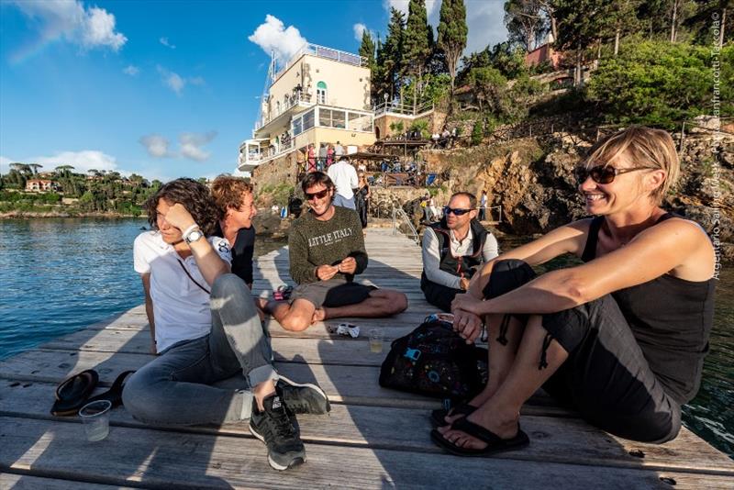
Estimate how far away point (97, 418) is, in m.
1.680
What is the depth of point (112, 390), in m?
1.982
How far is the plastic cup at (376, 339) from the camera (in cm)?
274.6
